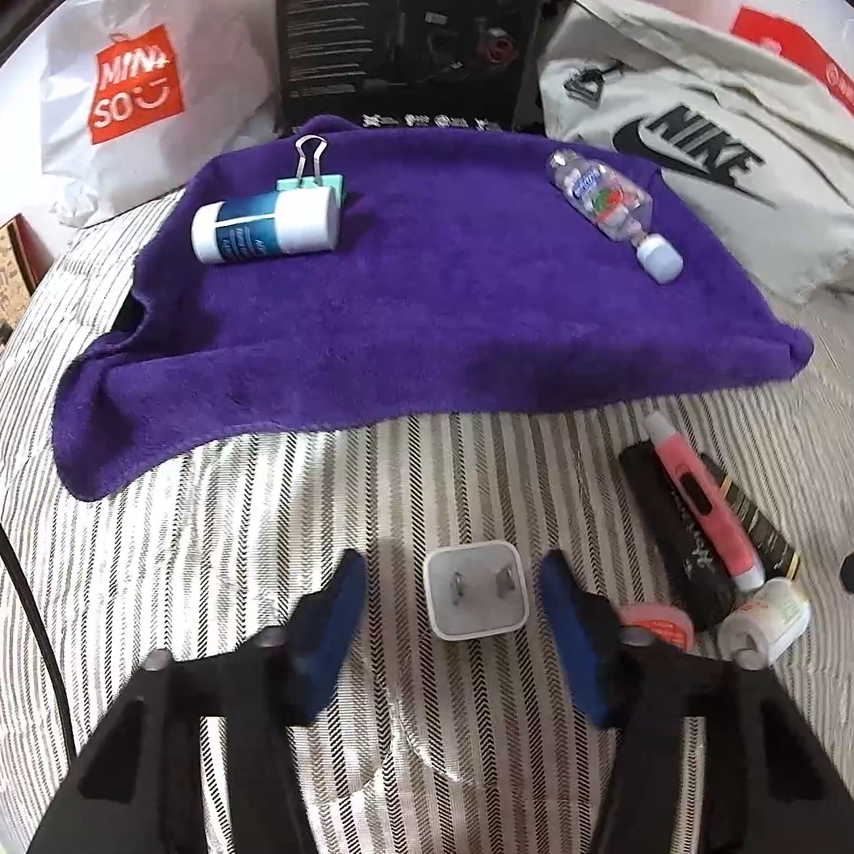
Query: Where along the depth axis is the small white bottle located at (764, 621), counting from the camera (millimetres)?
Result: ~101mm
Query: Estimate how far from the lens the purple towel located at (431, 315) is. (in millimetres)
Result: ~172mm
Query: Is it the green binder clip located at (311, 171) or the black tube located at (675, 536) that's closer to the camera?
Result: the black tube
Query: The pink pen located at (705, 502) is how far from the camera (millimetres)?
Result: ~129mm
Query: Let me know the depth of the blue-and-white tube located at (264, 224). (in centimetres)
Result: ~15.7cm
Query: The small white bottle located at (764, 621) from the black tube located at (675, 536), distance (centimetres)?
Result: ~5.0cm
